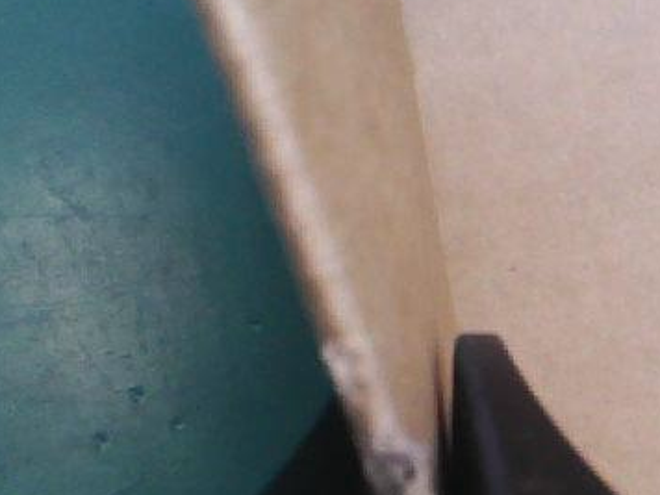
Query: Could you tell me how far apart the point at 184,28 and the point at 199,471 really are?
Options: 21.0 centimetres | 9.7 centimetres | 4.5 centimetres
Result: 9.7 centimetres
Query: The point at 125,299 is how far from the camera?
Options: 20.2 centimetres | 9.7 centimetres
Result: 20.2 centimetres
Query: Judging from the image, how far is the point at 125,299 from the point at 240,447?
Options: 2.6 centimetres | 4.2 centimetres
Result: 4.2 centimetres
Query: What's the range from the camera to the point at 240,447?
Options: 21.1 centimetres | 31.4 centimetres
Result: 21.1 centimetres
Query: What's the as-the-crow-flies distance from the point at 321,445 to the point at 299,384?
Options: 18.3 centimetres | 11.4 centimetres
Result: 11.4 centimetres
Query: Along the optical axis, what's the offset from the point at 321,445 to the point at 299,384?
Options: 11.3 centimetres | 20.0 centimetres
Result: 11.3 centimetres
